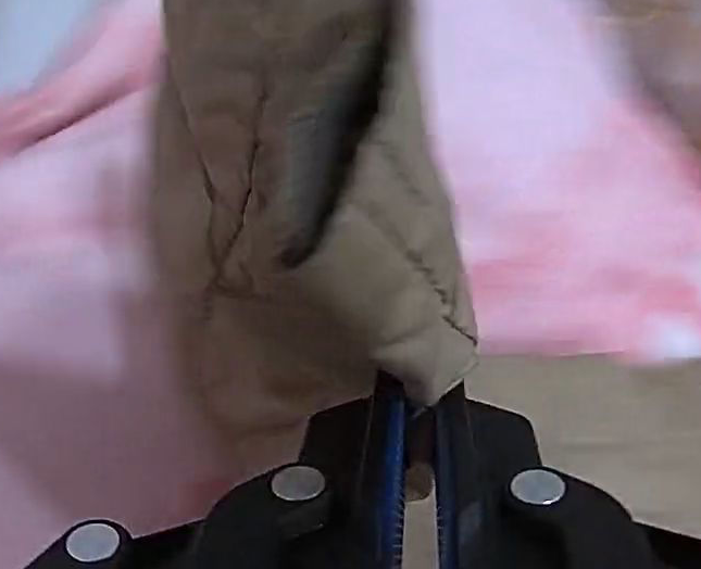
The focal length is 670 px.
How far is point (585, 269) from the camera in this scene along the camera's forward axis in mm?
370

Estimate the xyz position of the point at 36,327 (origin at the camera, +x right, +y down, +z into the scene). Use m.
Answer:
(-0.120, 0.020, 0.236)

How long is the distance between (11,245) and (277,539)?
0.23 meters

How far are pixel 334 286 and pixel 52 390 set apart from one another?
0.17m

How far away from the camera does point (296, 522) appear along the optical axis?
7.4 cm

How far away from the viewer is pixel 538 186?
14.29 inches

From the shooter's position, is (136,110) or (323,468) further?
(136,110)

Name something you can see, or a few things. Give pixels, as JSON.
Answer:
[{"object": "sleeve cuff", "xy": [291, 125]}]

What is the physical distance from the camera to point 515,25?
0.40m

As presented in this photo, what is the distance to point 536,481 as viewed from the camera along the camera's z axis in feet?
0.25

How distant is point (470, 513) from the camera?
76 mm

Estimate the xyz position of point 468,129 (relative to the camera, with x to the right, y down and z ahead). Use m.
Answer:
(0.065, -0.085, 0.359)

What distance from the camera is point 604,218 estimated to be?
0.38 meters

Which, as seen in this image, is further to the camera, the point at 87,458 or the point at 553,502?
the point at 87,458

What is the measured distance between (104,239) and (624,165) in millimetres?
311

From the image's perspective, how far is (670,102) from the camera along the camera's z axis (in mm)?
527

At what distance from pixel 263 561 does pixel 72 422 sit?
0.591 ft

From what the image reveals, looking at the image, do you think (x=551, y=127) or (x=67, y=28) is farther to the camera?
(x=551, y=127)
